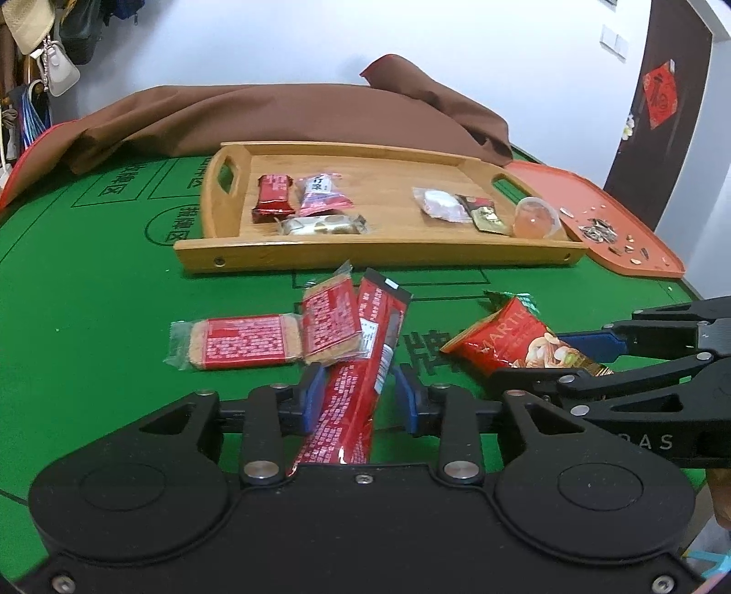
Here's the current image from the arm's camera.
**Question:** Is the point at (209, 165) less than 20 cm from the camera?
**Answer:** no

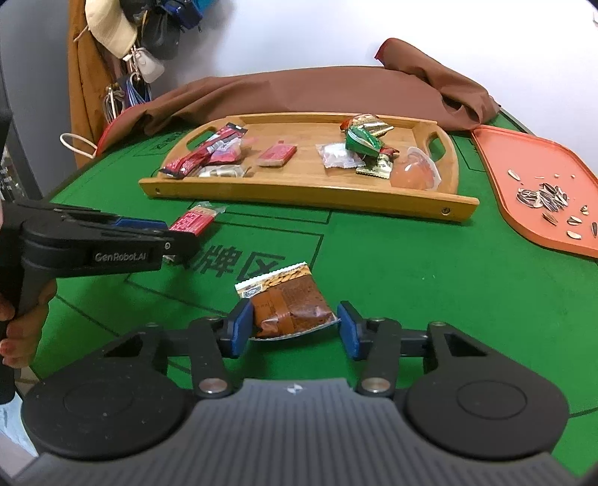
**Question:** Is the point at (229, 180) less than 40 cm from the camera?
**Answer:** yes

